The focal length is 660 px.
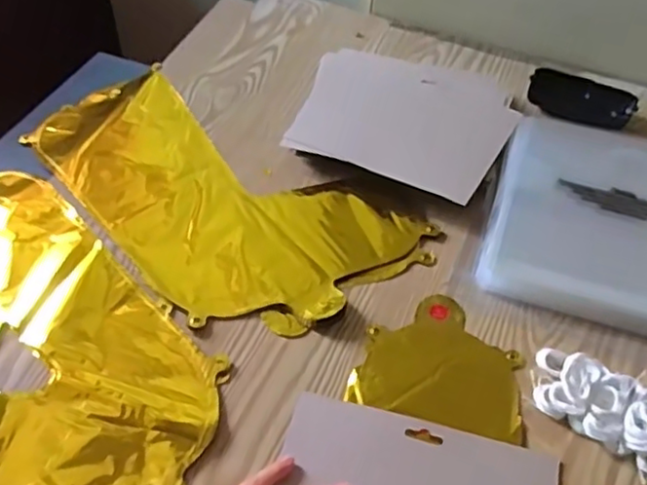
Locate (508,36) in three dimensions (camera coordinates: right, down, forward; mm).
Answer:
(227, -251, 860)

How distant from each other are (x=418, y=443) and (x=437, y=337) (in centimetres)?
10.0

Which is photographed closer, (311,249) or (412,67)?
(311,249)

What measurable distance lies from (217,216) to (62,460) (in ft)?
0.878

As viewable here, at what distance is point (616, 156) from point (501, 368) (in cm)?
28.8

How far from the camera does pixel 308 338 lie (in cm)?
53.6

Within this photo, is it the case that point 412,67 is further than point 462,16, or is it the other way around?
point 462,16

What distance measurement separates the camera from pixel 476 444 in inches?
18.78

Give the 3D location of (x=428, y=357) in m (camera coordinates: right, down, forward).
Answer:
(0.083, 0.095, 0.528)

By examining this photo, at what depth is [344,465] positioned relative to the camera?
461 mm

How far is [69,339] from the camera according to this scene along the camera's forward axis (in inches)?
20.56

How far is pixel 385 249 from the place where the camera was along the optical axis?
0.604 m

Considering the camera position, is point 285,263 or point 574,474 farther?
point 285,263

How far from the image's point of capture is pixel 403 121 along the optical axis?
0.710m

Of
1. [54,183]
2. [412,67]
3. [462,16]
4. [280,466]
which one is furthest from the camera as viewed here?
[462,16]

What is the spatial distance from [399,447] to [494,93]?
16.99 inches

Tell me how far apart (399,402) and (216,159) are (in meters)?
0.322

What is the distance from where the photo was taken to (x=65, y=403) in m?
0.476

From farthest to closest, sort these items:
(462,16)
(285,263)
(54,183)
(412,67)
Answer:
(462,16)
(412,67)
(54,183)
(285,263)

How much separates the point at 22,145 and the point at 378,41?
0.438 meters

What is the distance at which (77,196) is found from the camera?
637mm

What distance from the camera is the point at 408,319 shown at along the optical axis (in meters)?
0.553

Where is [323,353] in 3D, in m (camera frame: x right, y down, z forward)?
(0.000, 0.091, 0.527)
